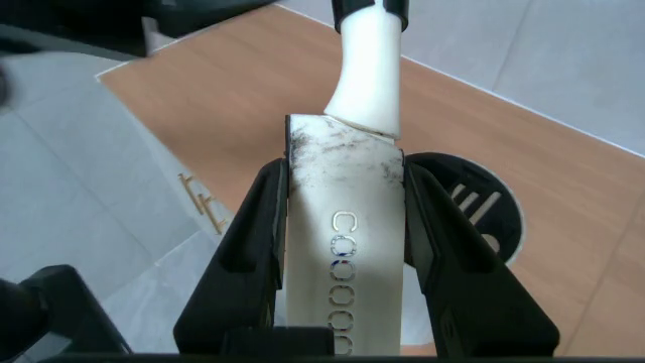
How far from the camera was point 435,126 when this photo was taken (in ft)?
2.246

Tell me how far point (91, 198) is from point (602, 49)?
4.205 ft

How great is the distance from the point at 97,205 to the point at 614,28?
4.291ft

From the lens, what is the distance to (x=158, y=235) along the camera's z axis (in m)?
1.253

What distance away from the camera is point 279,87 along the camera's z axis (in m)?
0.846

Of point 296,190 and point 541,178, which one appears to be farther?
point 541,178

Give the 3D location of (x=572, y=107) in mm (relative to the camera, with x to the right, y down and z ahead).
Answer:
(469, -137, 614)

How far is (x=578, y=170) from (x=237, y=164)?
2.133ft

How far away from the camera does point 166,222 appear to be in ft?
4.091

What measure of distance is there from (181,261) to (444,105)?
118.9cm

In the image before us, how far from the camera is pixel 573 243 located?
0.517 metres

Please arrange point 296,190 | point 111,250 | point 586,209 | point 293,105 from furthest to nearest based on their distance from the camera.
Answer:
point 111,250
point 293,105
point 586,209
point 296,190

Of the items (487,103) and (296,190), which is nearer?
(296,190)

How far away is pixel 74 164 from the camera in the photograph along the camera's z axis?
92.7 centimetres

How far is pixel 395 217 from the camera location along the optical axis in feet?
0.408

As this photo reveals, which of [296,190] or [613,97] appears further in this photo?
[613,97]

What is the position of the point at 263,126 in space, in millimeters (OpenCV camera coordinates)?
(-129, -121, 741)

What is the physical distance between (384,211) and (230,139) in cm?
64.1

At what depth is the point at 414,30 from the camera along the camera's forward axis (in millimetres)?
750

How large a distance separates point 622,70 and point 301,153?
663mm

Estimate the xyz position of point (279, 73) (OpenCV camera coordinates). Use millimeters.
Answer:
(-113, -290, 892)

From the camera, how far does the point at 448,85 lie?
753 mm

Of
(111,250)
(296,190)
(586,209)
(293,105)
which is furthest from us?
(111,250)
